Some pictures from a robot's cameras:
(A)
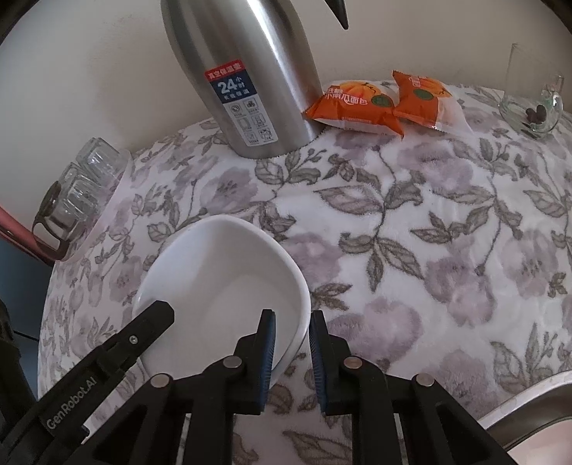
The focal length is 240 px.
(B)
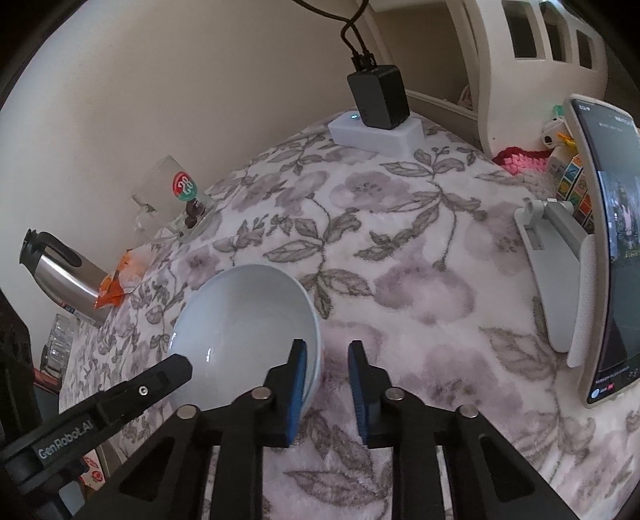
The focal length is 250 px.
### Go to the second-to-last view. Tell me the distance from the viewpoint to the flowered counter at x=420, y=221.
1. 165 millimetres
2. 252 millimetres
1

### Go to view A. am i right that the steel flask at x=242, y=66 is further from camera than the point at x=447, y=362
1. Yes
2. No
1

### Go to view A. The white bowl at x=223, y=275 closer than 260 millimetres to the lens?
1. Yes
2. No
1

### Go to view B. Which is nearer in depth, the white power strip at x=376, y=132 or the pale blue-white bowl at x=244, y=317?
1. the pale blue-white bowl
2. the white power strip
1

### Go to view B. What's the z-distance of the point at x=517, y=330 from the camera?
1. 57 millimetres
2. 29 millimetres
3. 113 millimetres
3

